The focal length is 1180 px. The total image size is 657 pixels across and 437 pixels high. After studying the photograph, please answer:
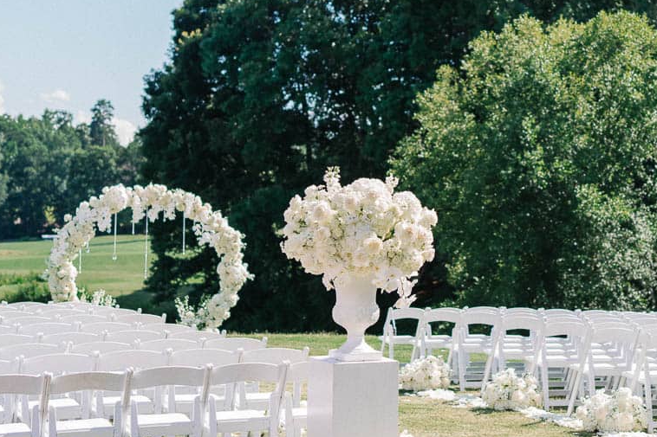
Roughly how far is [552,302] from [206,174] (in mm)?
14401

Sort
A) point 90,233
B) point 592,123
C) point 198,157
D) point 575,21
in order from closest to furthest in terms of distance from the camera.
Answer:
point 90,233 < point 592,123 < point 575,21 < point 198,157

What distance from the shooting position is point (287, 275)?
31.1 metres

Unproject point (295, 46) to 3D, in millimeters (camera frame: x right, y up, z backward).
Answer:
(-808, 4334, -29634)

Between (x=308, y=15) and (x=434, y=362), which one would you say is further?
(x=308, y=15)

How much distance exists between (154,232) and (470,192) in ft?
52.0

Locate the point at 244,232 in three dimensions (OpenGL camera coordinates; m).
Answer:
(-2.06, -0.33, -30.09)

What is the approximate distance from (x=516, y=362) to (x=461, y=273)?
844 cm

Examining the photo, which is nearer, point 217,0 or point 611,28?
point 611,28

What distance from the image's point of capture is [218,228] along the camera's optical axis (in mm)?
15670

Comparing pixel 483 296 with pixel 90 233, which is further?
pixel 483 296

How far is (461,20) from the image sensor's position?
91.6 feet

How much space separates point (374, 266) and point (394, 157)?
18520 millimetres

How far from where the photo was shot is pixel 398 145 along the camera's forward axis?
85.5 feet

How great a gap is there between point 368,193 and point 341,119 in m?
24.8

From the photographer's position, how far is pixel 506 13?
84.2 feet

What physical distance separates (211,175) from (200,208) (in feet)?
60.8

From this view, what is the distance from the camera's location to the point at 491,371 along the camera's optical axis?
13.0 meters

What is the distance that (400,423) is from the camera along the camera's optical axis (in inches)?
422

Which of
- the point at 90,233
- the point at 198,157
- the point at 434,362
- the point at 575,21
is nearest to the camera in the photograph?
the point at 434,362

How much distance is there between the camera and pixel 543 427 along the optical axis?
10460mm

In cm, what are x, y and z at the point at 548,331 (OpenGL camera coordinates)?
(225, -117, -1202)

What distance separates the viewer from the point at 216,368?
7.60 metres
